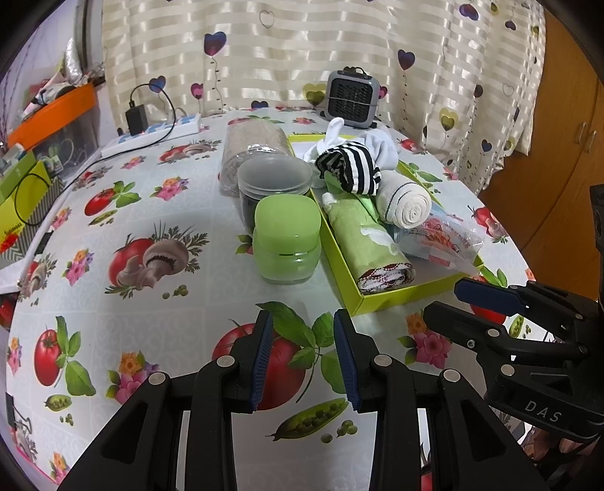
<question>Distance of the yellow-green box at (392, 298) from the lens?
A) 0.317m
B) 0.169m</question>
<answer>B</answer>
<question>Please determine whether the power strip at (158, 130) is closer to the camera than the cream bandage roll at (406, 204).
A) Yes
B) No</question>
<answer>B</answer>
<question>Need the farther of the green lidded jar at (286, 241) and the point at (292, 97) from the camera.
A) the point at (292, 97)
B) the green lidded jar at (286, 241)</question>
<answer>A</answer>
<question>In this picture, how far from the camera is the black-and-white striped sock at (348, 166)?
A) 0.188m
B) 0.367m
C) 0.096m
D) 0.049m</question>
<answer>A</answer>
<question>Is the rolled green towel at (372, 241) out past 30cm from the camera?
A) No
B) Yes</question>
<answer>A</answer>
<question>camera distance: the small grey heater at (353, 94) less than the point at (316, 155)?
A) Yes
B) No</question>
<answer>B</answer>
